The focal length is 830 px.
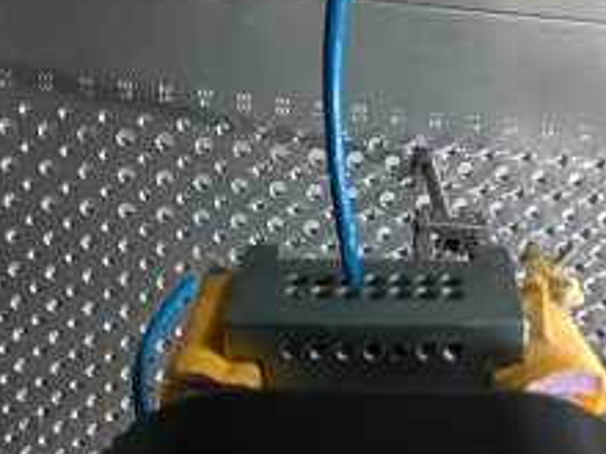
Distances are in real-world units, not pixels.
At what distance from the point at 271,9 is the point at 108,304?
18.9cm

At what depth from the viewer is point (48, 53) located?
44.0 cm

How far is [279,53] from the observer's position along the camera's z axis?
0.43m

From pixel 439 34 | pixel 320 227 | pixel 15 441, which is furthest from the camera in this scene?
pixel 15 441

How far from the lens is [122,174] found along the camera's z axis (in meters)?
0.46

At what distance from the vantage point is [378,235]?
46.1 centimetres

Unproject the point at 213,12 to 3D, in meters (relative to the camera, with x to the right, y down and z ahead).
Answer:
(-0.044, -0.107, 0.427)

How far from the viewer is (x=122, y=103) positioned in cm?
44.5

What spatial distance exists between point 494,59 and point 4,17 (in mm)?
247

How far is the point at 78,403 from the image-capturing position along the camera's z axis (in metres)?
0.50

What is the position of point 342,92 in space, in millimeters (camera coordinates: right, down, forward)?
(21, -70, 435)

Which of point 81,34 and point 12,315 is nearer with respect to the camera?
point 81,34

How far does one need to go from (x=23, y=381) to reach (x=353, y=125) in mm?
246

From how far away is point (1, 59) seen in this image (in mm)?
443

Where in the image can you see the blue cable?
(331,92)

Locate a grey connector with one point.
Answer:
(367, 290)

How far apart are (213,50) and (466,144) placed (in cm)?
14.0

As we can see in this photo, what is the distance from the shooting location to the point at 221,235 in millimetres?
469

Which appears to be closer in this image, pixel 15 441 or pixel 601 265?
pixel 601 265
